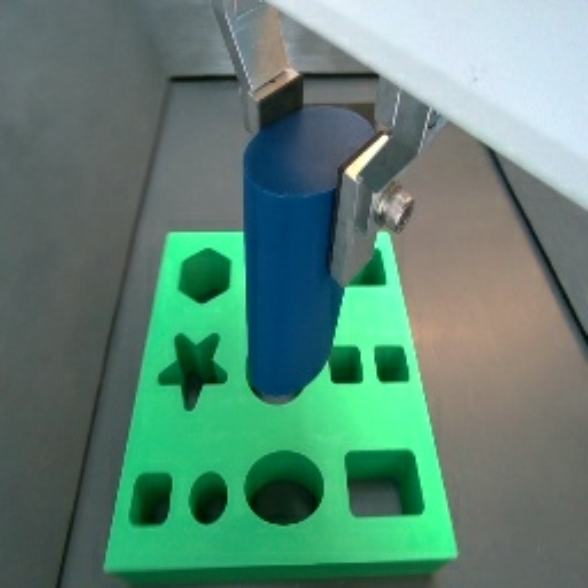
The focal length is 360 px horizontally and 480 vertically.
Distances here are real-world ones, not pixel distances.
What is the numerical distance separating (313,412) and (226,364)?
78mm

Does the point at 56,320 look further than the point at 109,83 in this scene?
No

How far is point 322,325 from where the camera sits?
0.501 ft

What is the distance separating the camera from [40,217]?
13.48 inches

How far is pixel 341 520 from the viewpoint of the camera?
0.799 feet

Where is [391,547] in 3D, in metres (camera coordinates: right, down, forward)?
(0.069, 0.125, 0.236)

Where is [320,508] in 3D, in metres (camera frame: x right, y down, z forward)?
(0.023, 0.110, 0.247)

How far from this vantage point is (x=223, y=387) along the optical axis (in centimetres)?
28.9

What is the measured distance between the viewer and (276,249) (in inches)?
4.92

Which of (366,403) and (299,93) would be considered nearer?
(299,93)

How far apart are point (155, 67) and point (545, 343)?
61.3 cm

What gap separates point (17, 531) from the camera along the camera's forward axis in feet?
0.83

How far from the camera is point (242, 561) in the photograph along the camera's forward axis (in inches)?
9.09

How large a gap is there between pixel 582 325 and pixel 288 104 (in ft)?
1.35

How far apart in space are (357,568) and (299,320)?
0.17 meters

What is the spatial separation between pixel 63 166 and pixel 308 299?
361mm

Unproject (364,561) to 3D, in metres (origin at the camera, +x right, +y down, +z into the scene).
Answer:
(0.050, 0.130, 0.232)

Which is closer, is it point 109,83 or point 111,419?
point 111,419

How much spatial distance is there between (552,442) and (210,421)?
0.30 m

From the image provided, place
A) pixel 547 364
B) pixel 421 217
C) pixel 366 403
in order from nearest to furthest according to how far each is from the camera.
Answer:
pixel 366 403 → pixel 547 364 → pixel 421 217

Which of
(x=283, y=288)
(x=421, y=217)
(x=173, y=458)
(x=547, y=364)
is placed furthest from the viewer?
(x=421, y=217)

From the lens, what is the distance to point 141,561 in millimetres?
230

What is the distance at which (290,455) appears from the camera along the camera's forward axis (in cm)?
27.0
